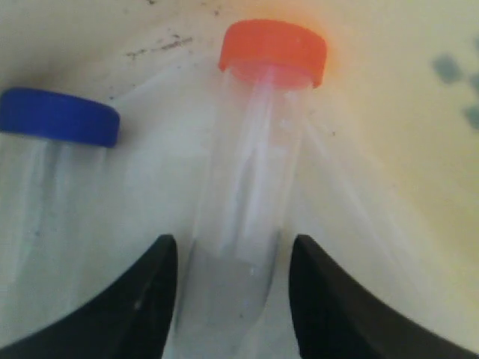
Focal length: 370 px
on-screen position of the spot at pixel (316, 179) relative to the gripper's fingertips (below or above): above
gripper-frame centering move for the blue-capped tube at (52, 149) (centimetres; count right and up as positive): [-6, 3]
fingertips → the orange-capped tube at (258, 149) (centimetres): 4
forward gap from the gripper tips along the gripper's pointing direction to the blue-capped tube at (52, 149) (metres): 0.02
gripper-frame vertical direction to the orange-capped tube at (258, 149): up
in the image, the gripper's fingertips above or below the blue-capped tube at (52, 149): below
